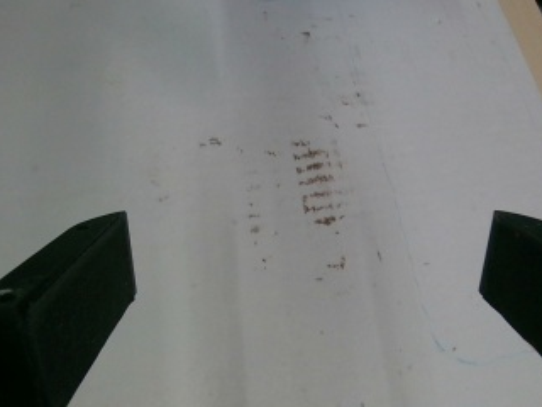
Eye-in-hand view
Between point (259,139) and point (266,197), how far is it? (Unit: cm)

4.8

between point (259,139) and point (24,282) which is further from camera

point (259,139)

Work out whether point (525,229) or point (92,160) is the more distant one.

point (92,160)

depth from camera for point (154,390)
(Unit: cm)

21.8

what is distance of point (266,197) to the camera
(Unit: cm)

27.5

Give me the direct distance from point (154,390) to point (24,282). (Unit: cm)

18.5

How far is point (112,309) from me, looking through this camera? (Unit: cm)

8.4

